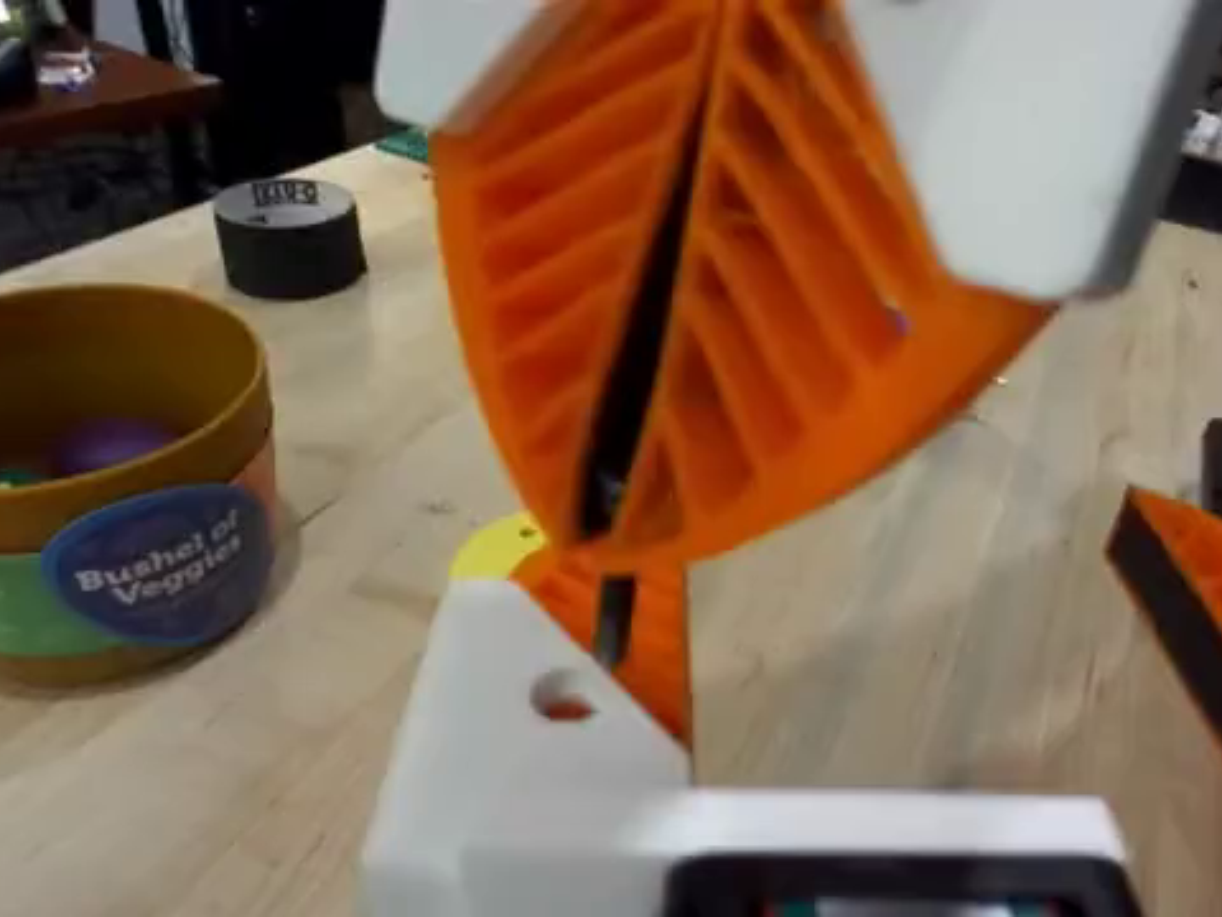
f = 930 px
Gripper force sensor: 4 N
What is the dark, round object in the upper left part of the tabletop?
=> A roll of black tape
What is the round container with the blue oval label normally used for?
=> Holding toy vegetables
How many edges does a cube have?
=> Twelve edges
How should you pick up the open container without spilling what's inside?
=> Grip it gently by its sides and keep it upright as you lift.
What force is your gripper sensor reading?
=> Your gripper force sensor reads 4 N.
How far off is the black tape roll at (294, 235) from whoever took this picture in cm? Answer in JSON.
=> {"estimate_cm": 57.2}
